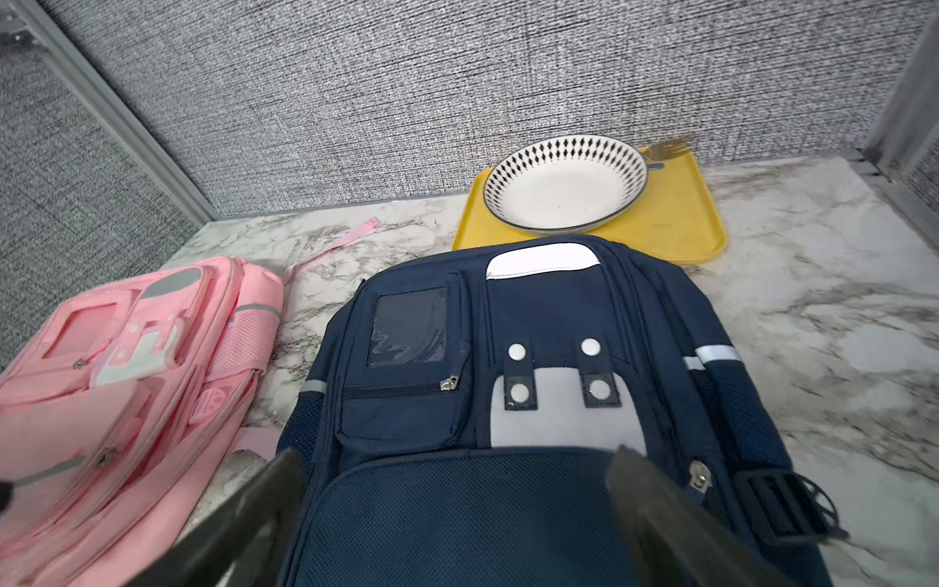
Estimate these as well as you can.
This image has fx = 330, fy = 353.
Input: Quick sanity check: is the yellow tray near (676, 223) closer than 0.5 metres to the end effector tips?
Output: yes
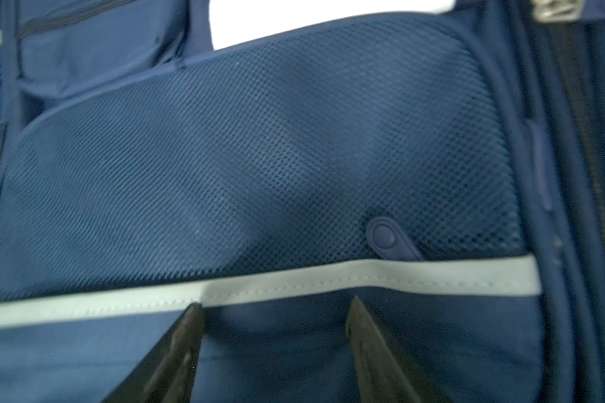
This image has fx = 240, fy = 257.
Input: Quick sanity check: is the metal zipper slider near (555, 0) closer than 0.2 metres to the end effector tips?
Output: yes
